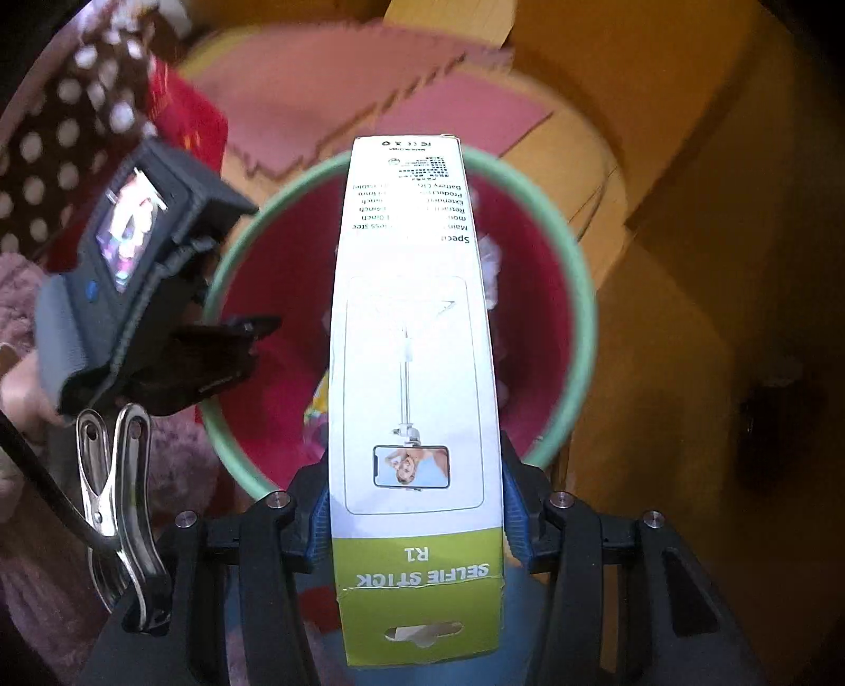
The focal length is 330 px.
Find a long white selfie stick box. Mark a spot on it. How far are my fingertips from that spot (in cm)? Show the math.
Where the fingertips would meet: pixel (425, 444), depth: about 12.9 cm
Long white selfie stick box: pixel (418, 338), depth: about 10.7 cm
Forward = object depth - fingertip depth = 10.7 - 12.9 = -2.2 cm
Right of the fingertips: about -0.3 cm
Down from the fingertips: about -4.2 cm
Total distance = sqrt(forward^2 + right^2 + down^2) = sqrt((-2.2)^2 + (-0.3)^2 + (-4.2)^2) = 4.8 cm
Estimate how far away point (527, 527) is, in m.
0.07
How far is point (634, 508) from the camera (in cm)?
25.6
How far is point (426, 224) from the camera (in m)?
0.12
